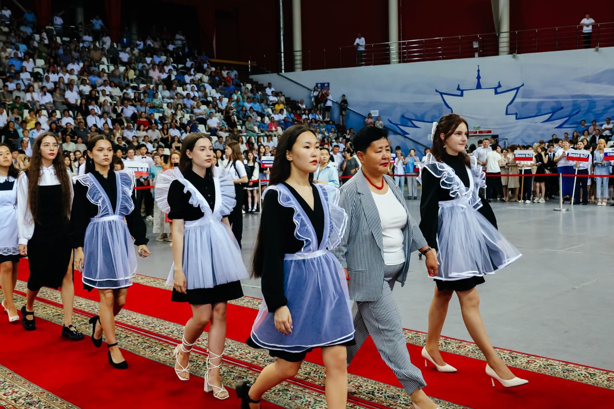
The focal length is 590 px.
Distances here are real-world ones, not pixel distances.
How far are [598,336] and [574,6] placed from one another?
19.0m

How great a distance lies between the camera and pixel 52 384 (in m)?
3.72

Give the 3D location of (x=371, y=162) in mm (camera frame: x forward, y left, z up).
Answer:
(3123, -336, 219)

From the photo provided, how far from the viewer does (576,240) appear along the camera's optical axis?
331 inches

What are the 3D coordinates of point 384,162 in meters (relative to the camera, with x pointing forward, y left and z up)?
(3.11, -0.41, 0.22)

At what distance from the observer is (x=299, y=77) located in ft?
76.5

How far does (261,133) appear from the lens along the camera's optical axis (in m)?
19.0

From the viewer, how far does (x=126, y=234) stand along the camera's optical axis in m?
4.23

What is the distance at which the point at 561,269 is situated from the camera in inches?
257

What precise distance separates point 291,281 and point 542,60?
1868cm

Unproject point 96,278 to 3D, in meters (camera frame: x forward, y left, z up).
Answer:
(4.07, 1.44, -0.51)

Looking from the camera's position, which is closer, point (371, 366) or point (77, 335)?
point (371, 366)

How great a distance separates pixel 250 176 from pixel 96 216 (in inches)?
344

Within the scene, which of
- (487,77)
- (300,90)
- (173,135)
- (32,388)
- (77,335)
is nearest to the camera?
(32,388)

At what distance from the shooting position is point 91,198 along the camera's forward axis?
4109 mm

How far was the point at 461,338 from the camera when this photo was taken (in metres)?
4.34

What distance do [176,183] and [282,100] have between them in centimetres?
1894

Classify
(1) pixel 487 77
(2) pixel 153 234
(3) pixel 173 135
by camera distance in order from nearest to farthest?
(2) pixel 153 234 < (3) pixel 173 135 < (1) pixel 487 77

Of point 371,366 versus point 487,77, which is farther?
point 487,77

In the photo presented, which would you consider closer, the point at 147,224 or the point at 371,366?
the point at 371,366

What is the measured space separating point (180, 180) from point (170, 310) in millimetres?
2173

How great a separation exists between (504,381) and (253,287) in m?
3.29

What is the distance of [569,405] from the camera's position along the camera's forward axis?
3146 millimetres
